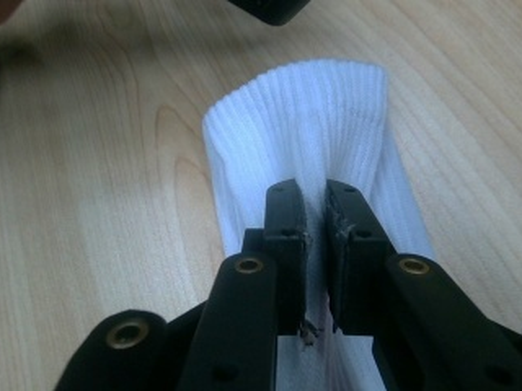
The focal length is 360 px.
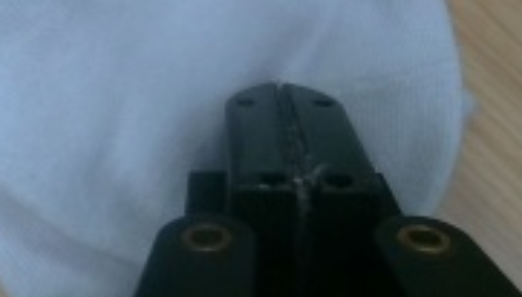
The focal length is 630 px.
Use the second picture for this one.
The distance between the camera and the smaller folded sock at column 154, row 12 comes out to 98 millimetres.
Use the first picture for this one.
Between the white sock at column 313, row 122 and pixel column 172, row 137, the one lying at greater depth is pixel column 172, row 137.
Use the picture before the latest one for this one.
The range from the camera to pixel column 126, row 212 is 142 millimetres.
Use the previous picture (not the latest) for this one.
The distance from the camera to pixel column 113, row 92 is 164 millimetres.
